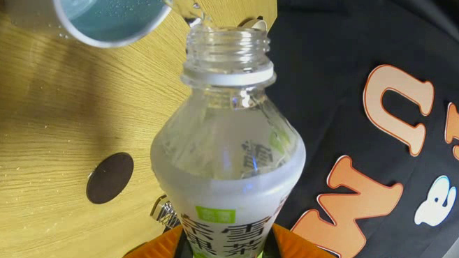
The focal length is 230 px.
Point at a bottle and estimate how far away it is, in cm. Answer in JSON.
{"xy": [228, 146], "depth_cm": 7.3}
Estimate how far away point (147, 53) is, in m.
0.259
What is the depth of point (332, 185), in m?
0.658
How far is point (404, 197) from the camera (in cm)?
60.4
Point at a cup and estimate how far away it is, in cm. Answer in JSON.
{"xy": [82, 5], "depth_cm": 11.4}
